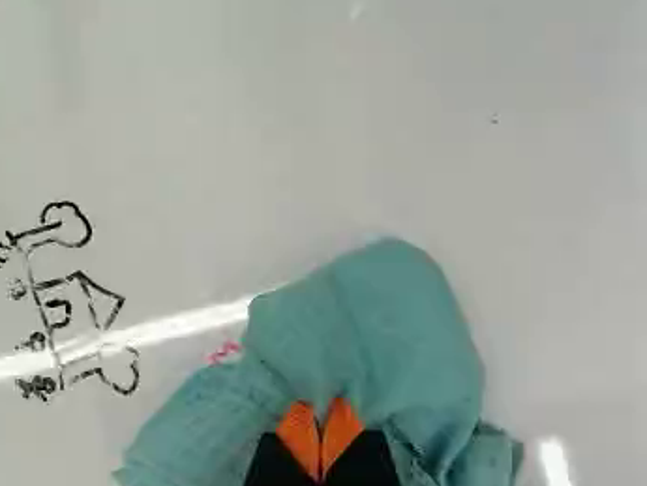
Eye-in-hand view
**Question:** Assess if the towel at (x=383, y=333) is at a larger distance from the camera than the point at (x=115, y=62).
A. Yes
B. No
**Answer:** B

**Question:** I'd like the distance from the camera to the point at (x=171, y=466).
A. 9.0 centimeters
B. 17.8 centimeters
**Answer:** B

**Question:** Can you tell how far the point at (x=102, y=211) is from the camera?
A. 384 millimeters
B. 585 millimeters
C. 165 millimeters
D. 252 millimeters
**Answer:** D

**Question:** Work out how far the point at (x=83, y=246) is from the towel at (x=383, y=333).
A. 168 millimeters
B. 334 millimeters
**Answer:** A

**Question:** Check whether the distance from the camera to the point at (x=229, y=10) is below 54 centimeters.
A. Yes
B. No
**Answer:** A

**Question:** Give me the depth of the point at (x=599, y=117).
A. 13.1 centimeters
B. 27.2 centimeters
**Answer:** B

